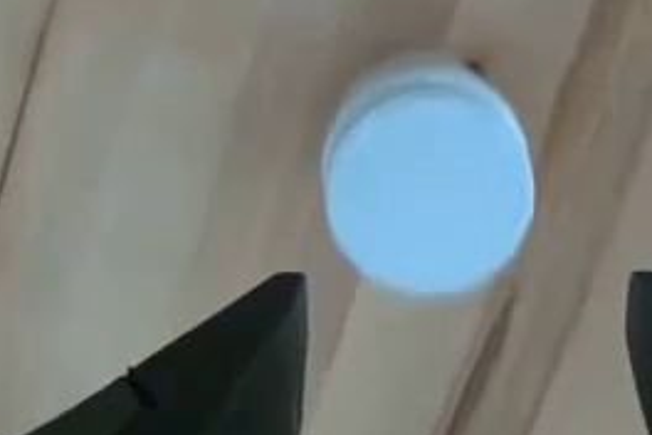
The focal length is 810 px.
The round cap at (428, 154) — how wide is it in reality?
1.3 inches
Depth to the round cap at (428, 154), please.
5.2 inches
